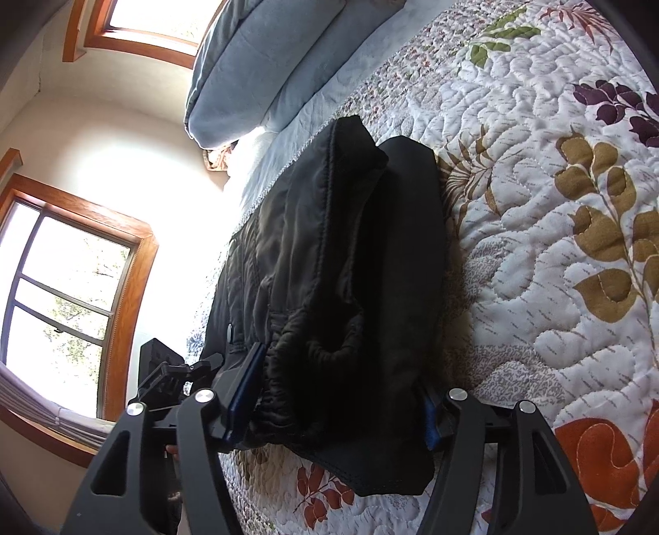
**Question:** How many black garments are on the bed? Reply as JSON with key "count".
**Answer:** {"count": 1}

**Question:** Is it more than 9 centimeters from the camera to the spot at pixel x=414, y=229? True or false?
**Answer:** true

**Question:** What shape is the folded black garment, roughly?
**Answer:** roughly rectangular

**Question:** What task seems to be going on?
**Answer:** folding clothing on a bed

